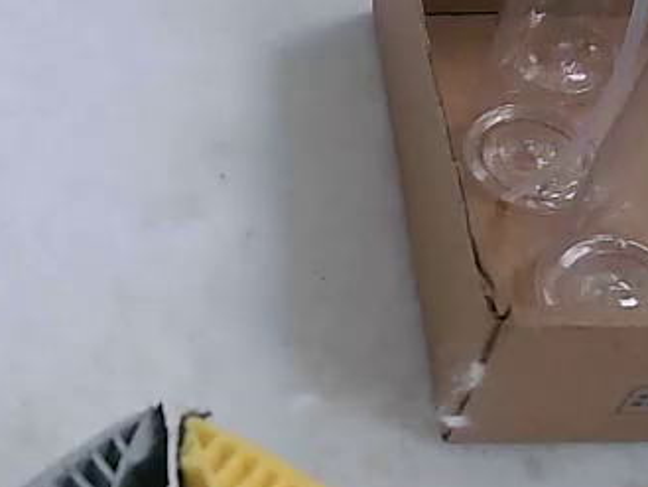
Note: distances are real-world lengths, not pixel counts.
Please determine how far apart point (65, 68) and point (154, 282) are. 3.3in
farther from camera: point (85, 81) or point (154, 282)? Point (85, 81)
What distance separates point (132, 397) from the camera? 8.0in
So how far away from us is point (373, 28) in this picture? 11.3in
